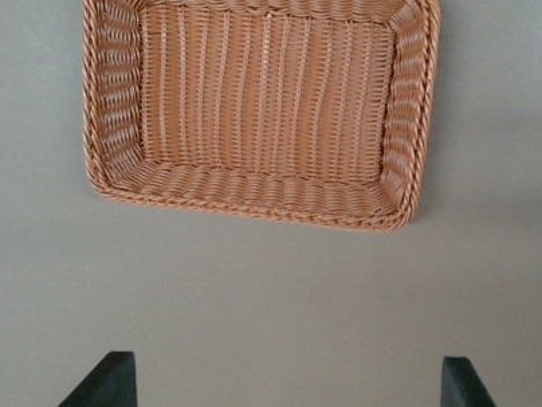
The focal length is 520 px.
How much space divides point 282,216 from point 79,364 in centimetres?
34.8

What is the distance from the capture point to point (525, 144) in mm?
536

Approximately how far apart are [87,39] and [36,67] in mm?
112

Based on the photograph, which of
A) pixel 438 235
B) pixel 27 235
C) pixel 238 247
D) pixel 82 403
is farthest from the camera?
pixel 27 235

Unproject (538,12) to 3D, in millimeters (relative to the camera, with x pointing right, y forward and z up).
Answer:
(276, 504, 197)

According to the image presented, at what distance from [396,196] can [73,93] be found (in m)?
0.38

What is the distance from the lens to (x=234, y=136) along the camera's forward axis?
0.58 m

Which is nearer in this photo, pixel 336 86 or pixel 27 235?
pixel 336 86

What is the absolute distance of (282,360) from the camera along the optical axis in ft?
2.10

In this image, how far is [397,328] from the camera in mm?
606

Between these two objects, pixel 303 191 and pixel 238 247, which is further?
pixel 238 247

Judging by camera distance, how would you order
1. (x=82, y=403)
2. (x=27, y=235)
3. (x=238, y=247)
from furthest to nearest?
1. (x=27, y=235)
2. (x=238, y=247)
3. (x=82, y=403)

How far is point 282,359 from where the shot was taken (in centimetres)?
63.9

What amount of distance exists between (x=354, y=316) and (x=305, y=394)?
121 millimetres

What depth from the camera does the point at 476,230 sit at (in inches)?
22.25

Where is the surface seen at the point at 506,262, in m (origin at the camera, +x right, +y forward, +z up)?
(0.267, 0.568, -0.067)

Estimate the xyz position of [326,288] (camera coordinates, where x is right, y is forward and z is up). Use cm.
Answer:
(6.6, 61.0, -9.9)

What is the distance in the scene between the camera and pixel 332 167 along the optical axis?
574 millimetres

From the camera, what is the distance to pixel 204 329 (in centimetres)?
64.7

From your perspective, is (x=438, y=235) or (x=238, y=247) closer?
(x=438, y=235)

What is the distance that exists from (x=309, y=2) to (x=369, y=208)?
0.22 m

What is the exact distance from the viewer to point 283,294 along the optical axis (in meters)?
0.62

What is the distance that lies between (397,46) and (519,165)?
0.19m
